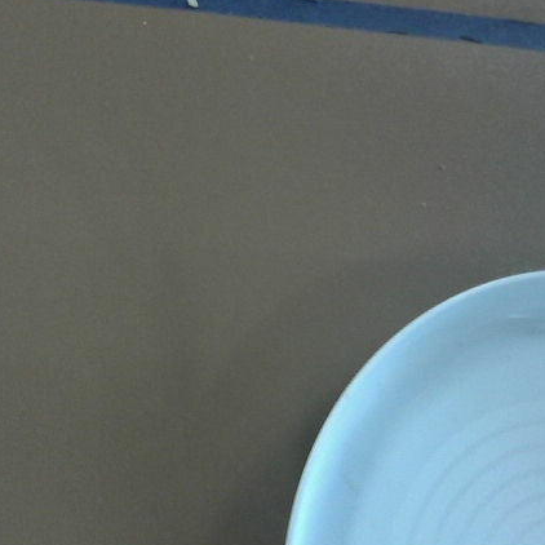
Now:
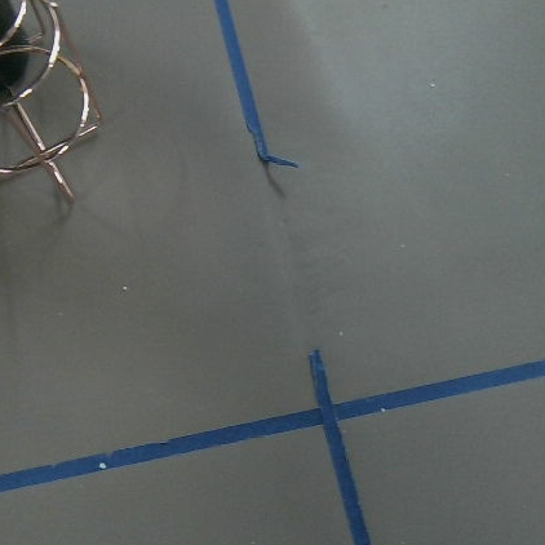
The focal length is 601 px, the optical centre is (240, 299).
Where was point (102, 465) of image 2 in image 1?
[192, 1]
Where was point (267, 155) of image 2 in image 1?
out of view
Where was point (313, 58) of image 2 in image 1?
out of view
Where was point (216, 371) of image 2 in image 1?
out of view
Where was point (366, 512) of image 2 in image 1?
out of view
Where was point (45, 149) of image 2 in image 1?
out of view
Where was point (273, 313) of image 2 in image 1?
out of view
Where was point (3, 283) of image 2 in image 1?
out of view
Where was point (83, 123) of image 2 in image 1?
out of view
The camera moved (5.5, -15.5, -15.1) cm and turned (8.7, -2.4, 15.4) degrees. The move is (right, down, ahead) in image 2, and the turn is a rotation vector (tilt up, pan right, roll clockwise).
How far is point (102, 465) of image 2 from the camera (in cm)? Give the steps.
In image 1: (192, 1)
Lens distortion: small
Without the rotation = (192, 1) rotated by (-8.7, 2.4, -15.4) degrees = (158, 126)
Shift in y = 126 - 465 = -339 px
Pixels from centre = 126 - 299 = -173 px
Depth = (focal length * move down - pixels from centre * move ahead) / shift = (601 * (-15.5) - (-173) * (-15.1)) / (-339) = (-9315.5 - 2612.3) / (-339) = -11927.8 / (-339) = 35.2 cm
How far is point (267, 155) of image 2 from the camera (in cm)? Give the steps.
In image 1: out of view, so can't triangulate
Depth by eye: about 41.1 cm
